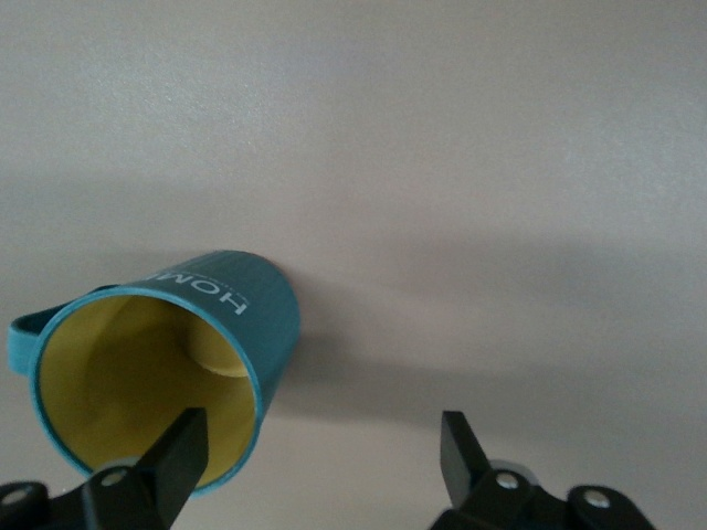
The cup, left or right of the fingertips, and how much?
Lining my fingers up with the cup takes a sideways move of 0.077 m left.
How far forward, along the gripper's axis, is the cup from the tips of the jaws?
In the pointing direction, the distance still to close between the jaws and the cup is 0.081 m.
